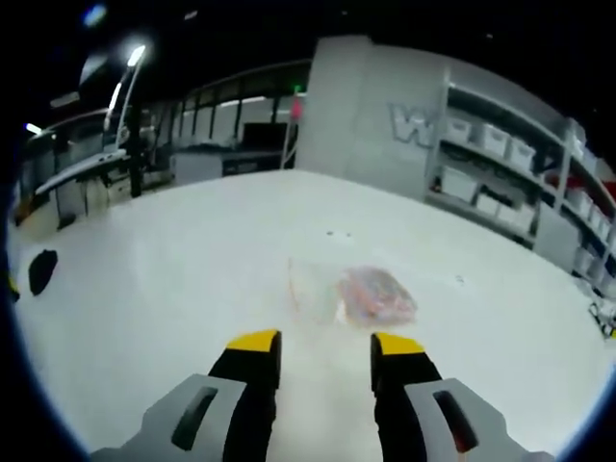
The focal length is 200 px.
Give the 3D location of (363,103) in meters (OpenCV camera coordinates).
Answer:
(0.439, -1.370, 1.671)

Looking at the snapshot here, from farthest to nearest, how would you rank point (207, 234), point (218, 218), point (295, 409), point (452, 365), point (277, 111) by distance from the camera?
point (277, 111) → point (218, 218) → point (207, 234) → point (452, 365) → point (295, 409)

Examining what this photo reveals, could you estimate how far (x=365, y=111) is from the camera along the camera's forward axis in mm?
1695

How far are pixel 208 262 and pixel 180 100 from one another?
455.3 centimetres

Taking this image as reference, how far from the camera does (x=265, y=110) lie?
2382mm

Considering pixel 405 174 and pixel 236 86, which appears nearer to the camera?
pixel 405 174

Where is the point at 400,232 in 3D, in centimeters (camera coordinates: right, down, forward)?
(16.4, -1.4, 38.6)

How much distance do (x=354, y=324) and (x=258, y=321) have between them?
8.1cm

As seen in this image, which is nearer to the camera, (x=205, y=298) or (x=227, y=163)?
(x=205, y=298)

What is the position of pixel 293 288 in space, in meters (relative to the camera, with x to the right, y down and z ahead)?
(-0.026, 0.048, 0.193)

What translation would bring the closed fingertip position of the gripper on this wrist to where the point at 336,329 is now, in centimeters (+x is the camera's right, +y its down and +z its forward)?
(0.2, 1.9, 2.7)

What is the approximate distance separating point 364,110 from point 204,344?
2.159 metres

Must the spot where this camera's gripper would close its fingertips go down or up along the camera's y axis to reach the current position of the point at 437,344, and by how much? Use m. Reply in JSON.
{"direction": "down", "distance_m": 0.041}

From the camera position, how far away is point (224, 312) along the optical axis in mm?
148

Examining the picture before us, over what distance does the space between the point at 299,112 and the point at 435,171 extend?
154.8 centimetres

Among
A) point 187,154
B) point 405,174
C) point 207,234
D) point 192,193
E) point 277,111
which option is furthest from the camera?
point 277,111

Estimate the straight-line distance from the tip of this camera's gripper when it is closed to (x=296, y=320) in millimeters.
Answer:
44

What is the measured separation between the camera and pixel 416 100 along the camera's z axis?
1.460 metres

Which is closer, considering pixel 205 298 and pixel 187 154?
pixel 205 298

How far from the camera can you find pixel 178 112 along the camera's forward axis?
2687 mm

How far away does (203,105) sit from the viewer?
2.603 m

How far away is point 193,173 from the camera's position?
4.524ft

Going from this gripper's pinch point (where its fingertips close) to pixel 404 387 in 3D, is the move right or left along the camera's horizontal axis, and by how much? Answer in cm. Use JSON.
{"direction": "right", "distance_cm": 1.9}

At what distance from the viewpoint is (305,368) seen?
0.389 ft

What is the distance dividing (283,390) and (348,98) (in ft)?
7.367

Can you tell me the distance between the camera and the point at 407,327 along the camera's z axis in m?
0.164

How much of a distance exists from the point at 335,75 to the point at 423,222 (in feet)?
6.782
